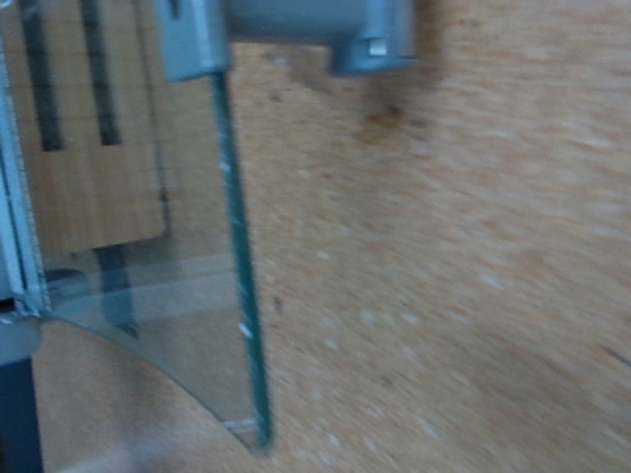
What is the distance between the camera and point (251, 196)? I need it in inches. Digits only. -> 8.9
How far from point (417, 272) is point (251, 196)? I need it in inches. Digits only. -> 3.4
Distance, point (371, 247) to point (32, 391)? I need it in inches. Digits only. -> 27.7
How far from the camera would you say point (32, 20) is? I need it in inches. Digits only. -> 9.5
Which one is more distant from the lens: point (507, 105) or point (417, 272)? -> point (417, 272)
